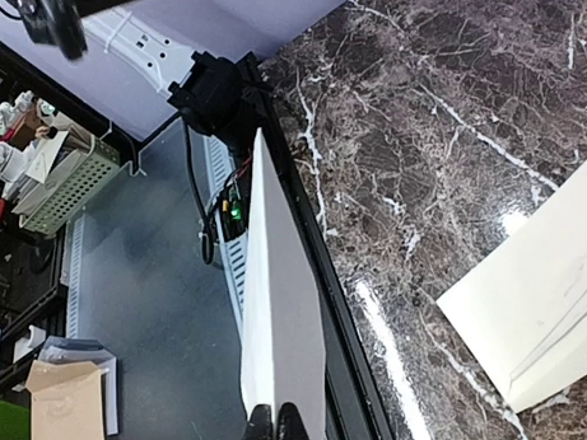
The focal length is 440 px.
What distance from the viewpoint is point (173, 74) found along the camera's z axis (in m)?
0.467

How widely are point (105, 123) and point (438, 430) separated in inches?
28.51

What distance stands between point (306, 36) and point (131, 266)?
45.6 centimetres

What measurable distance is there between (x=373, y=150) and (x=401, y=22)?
0.212m

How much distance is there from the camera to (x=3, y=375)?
0.723 meters

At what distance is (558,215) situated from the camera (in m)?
0.322

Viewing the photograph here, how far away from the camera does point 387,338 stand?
37.1cm

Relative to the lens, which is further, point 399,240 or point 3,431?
point 3,431

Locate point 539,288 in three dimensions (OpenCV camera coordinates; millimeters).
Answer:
(195, 56, 308)

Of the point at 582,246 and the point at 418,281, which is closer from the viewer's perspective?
the point at 582,246

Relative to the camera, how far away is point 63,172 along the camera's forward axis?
75.3 centimetres

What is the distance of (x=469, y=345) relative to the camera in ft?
1.065

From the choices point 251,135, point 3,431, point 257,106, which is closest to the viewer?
point 251,135

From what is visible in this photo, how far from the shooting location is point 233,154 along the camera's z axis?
23.52 inches

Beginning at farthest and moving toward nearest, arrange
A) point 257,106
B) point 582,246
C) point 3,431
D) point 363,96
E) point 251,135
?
point 3,431 → point 257,106 → point 251,135 → point 363,96 → point 582,246

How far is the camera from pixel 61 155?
2.397ft

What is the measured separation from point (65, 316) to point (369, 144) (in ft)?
1.969

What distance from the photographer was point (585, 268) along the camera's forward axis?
0.953ft

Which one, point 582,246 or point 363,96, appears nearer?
point 582,246

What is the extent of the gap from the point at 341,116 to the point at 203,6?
1.028 feet

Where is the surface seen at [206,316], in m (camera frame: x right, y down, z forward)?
(-0.102, 0.114, 0.503)

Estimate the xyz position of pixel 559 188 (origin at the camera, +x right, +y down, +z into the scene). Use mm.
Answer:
(230, -24, 330)

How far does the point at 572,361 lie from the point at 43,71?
32.18 inches
